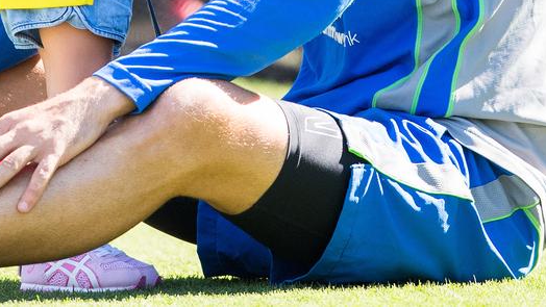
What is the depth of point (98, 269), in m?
9.780
